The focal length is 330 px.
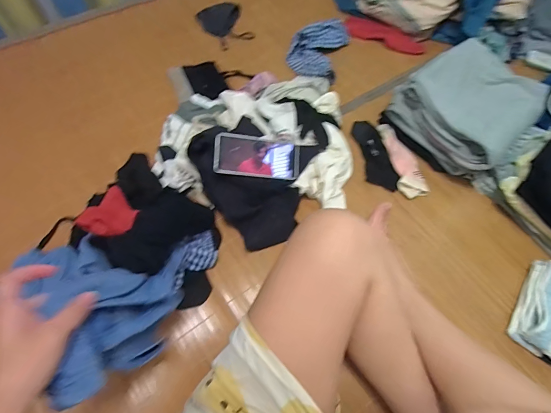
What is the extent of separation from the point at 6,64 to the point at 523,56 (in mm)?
1393

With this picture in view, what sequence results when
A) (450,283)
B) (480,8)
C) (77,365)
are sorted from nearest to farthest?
1. (77,365)
2. (450,283)
3. (480,8)

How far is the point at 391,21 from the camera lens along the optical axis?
3.036ft

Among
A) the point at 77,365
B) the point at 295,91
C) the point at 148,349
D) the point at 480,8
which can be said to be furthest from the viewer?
the point at 480,8

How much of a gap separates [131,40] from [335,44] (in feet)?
1.991

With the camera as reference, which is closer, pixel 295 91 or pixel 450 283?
pixel 450 283

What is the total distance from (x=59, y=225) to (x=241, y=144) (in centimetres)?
39.0

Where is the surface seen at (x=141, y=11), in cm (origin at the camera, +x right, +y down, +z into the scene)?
(-42.1, -61.4, 102.9)

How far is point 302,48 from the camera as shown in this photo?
35.02 inches

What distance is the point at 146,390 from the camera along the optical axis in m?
0.543

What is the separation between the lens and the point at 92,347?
0.332 m

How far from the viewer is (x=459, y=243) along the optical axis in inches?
26.86

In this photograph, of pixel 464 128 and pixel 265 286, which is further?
pixel 464 128

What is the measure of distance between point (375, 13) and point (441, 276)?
751 millimetres

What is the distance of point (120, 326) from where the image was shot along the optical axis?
0.397 metres

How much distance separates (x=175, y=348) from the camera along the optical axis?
0.576 metres

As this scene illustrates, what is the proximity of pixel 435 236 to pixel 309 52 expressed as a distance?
580mm

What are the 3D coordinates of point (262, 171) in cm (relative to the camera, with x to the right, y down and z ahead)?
(-2.5, -6.8, 63.6)

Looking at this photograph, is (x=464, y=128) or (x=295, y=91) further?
(x=295, y=91)

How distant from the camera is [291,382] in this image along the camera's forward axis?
42.4 centimetres

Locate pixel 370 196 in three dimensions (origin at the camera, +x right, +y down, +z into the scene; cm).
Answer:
(21.0, -2.2, 72.4)

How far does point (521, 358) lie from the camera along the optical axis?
572 millimetres

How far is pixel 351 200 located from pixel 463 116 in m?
0.281
